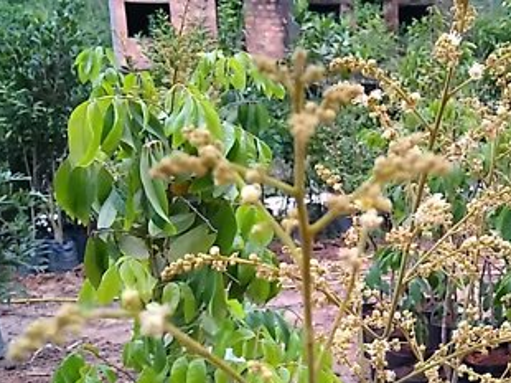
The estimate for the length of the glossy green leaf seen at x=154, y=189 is 12 cm.
